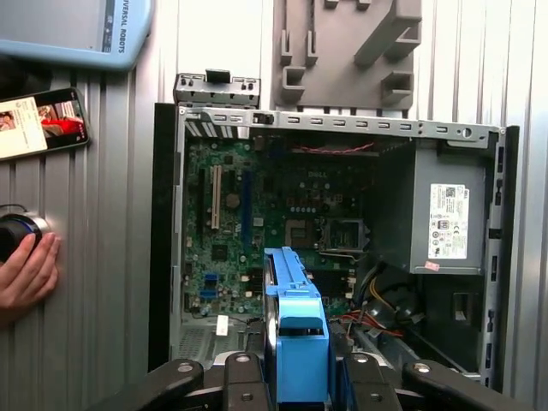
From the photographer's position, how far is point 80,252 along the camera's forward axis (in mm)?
473

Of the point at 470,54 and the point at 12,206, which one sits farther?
the point at 470,54

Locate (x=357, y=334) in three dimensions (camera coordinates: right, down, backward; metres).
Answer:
(0.113, 0.169, -0.458)

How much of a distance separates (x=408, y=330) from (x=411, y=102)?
0.335 meters

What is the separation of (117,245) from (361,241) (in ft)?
1.124

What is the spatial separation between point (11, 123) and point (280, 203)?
38.0 cm

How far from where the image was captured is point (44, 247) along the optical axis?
44.6cm

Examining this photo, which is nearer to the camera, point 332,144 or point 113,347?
point 332,144

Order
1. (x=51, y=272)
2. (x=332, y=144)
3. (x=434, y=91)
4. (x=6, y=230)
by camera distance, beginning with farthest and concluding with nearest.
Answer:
(x=434, y=91) > (x=51, y=272) > (x=6, y=230) > (x=332, y=144)

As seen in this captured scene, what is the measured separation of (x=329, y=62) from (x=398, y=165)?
0.202 meters

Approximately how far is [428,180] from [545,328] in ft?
1.308

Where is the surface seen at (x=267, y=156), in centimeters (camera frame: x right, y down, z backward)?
(-0.9, -7.5, -47.5)

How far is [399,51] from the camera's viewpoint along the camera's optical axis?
47.8 centimetres

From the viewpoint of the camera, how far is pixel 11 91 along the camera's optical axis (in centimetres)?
45.0

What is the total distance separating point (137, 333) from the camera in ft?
1.583

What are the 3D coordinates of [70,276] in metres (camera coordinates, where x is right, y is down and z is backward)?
(-0.288, 0.095, -0.474)

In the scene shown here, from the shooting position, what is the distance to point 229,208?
0.473 m

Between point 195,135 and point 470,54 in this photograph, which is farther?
point 470,54

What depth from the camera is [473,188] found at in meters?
0.351

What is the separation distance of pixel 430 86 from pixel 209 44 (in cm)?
33.4

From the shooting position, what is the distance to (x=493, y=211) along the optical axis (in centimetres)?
34.5

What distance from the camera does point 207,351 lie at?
39.9 cm

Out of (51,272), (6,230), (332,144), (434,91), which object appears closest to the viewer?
(332,144)
